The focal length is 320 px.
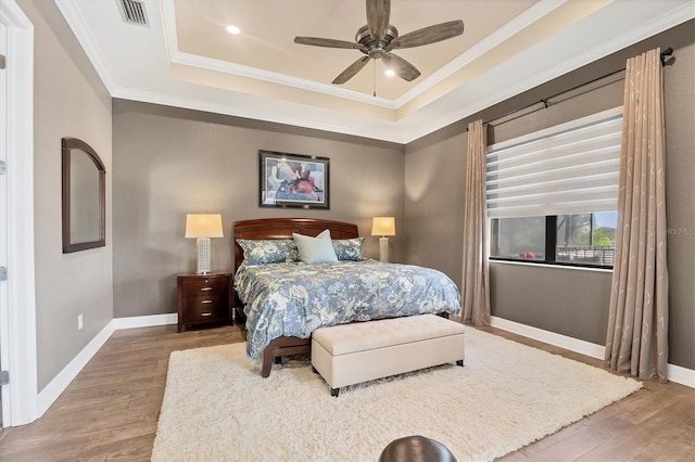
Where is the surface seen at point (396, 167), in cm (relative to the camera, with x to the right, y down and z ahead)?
(87, -112, 563)

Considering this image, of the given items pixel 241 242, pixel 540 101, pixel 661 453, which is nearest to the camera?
pixel 661 453

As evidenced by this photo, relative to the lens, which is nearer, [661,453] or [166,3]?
[661,453]

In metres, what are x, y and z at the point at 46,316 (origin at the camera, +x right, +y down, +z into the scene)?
(-1.99, 0.56, 2.11)

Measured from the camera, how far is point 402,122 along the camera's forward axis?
4.91m

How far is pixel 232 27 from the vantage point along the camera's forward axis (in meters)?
3.12

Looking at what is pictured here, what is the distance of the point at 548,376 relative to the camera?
98.0 inches

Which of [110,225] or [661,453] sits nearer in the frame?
[661,453]

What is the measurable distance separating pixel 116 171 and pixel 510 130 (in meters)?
4.75

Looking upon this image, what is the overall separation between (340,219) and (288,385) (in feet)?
10.3

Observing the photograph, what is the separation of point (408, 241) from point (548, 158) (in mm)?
2589

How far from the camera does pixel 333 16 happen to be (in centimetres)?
297

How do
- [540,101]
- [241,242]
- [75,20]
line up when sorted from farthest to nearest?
[241,242] > [540,101] > [75,20]

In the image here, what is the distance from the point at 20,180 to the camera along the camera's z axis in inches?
73.3

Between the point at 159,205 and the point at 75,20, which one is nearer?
the point at 75,20

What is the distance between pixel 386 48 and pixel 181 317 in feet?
11.5

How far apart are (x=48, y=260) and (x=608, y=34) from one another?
4681mm

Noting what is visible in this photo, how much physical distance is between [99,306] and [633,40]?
553 centimetres

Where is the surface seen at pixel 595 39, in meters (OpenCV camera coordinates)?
(2.17, -1.68, 2.80)

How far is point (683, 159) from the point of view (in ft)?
7.97

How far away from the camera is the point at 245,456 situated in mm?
1597

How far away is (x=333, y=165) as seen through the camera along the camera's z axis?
16.8 ft

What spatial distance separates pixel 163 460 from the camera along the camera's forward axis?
1559mm
